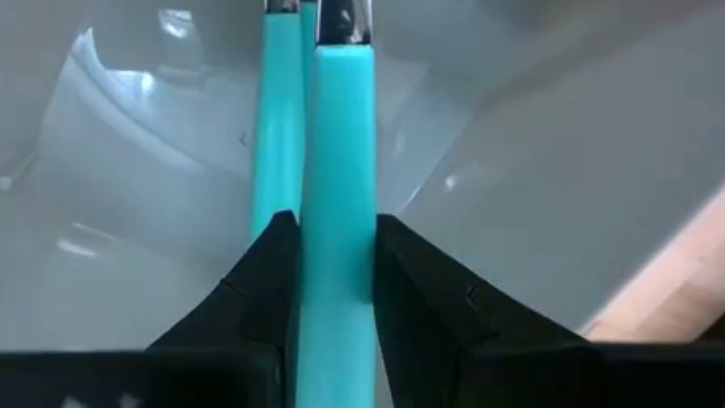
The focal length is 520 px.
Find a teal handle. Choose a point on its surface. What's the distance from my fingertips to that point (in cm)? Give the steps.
Where the fingertips would meet: at (345, 242), depth ≈ 10.9 cm
Teal handle: at (336, 367), depth ≈ 9.3 cm
Forward = object depth − fingertip depth = 9.3 − 10.9 = -1.6 cm
Right of the fingertips ≈ -0.3 cm
Down from the fingertips ≈ 2.0 cm
Straight-line distance = √(forward² + right² + down²) = √((-1.6)² + (-0.3)² + 2.0²) = 2.6 cm
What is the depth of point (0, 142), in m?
0.174
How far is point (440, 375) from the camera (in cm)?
6.6
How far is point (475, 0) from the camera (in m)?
0.157
